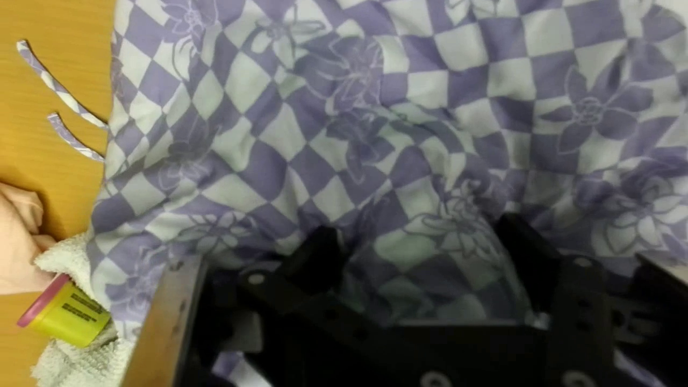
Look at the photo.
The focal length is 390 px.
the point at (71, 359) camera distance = 35 cm
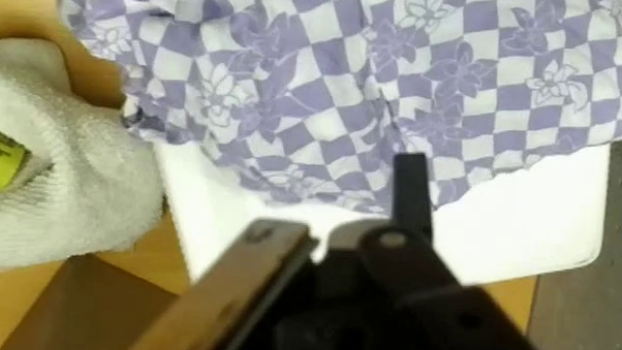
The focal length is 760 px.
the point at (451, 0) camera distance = 31 cm
